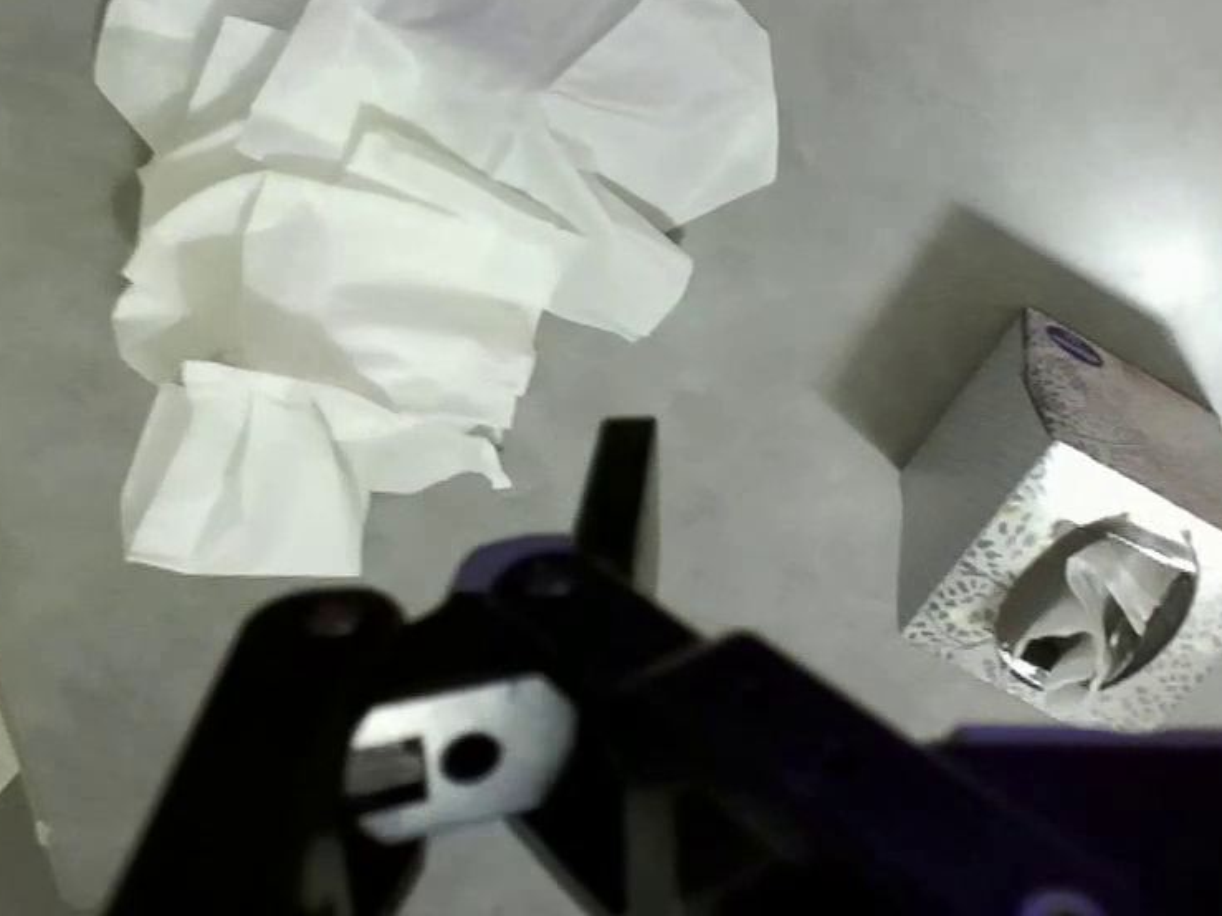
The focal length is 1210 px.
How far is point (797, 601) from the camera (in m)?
0.663
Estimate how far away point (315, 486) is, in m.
0.535
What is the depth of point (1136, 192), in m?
0.545
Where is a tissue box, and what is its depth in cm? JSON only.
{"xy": [1067, 447], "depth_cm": 45.4}
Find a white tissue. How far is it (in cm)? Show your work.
Pixel: (427, 128)
Edges: (142, 197), (774, 157)
Size in pixels = √((774 − 142)² + (197 − 157)²) = 633 px
True size ≈ 29.1 cm
Distance from the camera = focal length × true size / size in pixels = 1210 × 29.1 / 633 = 55.6 cm
